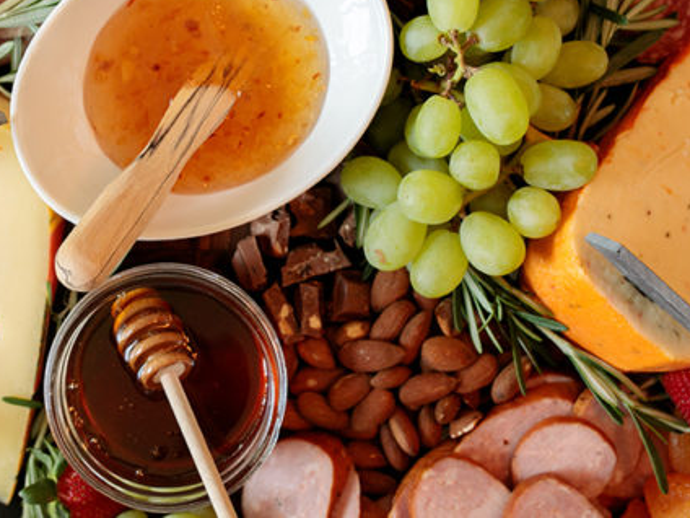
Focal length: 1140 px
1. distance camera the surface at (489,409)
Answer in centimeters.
Around 45.5 cm.
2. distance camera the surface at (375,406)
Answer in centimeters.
Around 44.4 cm.
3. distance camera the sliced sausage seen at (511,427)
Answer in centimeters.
Around 44.3 cm.
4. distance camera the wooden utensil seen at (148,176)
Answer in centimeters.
Around 37.7 cm.
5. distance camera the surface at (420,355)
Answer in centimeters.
Around 44.9 cm.
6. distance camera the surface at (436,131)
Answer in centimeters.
Around 38.9 cm.
